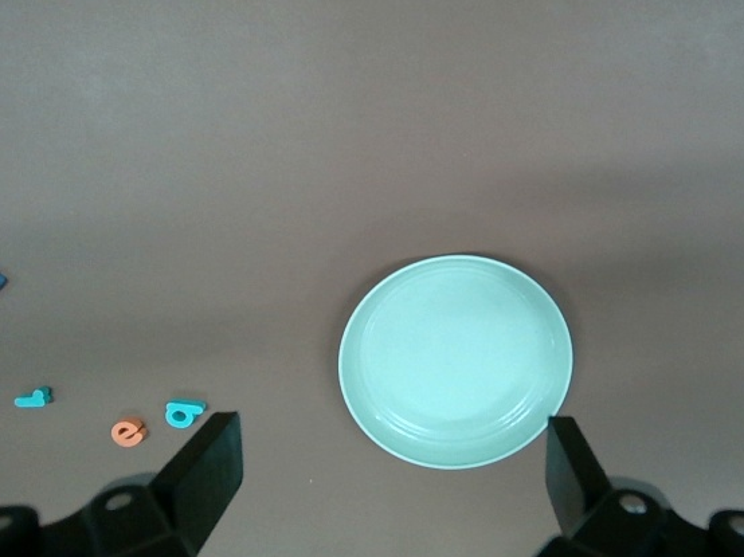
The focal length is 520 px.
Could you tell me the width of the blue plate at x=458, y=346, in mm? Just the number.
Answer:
198
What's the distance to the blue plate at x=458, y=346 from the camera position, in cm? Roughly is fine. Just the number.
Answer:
46
